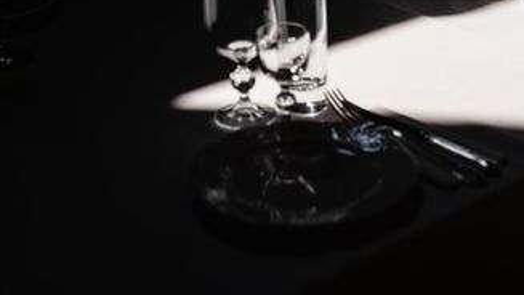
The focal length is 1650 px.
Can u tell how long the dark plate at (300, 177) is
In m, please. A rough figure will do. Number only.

0.2

